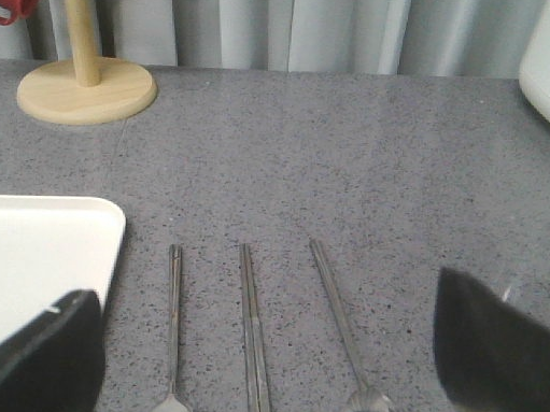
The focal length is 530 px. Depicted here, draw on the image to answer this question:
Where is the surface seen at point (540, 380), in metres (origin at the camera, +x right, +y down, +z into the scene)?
(0.038, 0.025, 0.078)

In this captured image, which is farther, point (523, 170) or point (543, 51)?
point (543, 51)

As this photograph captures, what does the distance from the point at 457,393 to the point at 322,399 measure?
0.23m

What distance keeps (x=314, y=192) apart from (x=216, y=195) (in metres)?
0.09

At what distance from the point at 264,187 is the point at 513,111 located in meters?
0.34

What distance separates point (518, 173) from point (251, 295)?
12.24 inches

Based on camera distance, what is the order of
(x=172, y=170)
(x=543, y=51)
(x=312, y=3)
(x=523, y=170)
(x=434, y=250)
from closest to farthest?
1. (x=434, y=250)
2. (x=172, y=170)
3. (x=523, y=170)
4. (x=543, y=51)
5. (x=312, y=3)

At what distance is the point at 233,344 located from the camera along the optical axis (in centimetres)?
34.9

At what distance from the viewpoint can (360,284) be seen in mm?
398

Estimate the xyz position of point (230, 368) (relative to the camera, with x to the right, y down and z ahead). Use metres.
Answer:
(-0.028, 0.101, 0.335)

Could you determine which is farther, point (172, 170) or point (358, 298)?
point (172, 170)

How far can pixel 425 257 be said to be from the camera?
0.43 m

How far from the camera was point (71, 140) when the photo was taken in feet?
1.70

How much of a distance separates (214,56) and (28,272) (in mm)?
398

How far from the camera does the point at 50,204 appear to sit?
42.7 cm

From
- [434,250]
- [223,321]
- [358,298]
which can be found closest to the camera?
[223,321]

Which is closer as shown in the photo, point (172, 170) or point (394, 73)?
point (172, 170)

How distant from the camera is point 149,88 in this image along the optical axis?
0.59 meters

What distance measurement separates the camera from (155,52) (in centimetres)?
65.5

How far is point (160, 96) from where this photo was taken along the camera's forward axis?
1.979 ft

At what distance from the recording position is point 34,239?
1.331ft

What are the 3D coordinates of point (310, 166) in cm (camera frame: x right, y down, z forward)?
(3.4, -3.9, 51.4)

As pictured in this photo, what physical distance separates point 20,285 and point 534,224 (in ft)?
1.36
